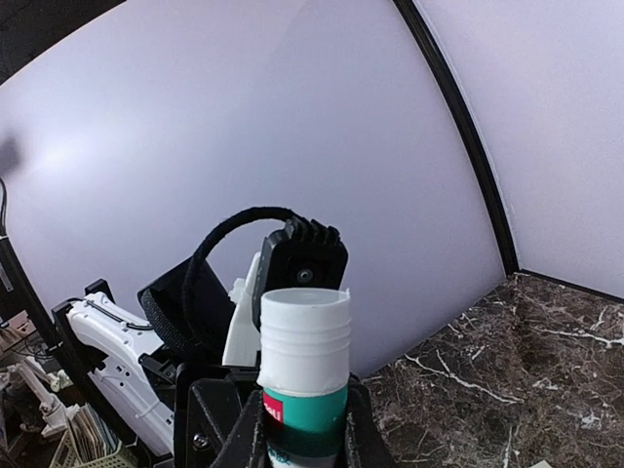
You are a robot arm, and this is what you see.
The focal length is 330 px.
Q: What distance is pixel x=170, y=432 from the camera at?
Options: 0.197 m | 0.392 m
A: 0.392 m
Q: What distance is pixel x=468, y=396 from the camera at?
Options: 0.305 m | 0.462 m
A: 0.462 m
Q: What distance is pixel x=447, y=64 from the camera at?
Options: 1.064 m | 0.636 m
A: 0.636 m
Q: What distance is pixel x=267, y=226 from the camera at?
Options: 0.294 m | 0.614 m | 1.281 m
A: 0.614 m
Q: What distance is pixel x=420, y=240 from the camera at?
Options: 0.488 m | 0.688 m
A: 0.688 m
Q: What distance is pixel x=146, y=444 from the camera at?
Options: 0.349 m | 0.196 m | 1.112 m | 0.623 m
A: 0.623 m
